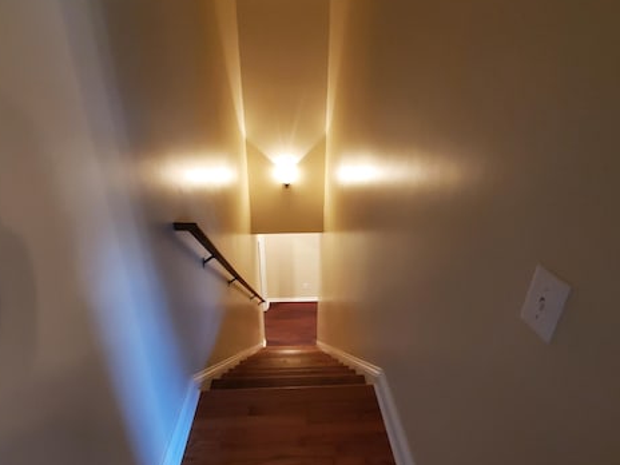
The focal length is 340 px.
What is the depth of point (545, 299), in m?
0.581
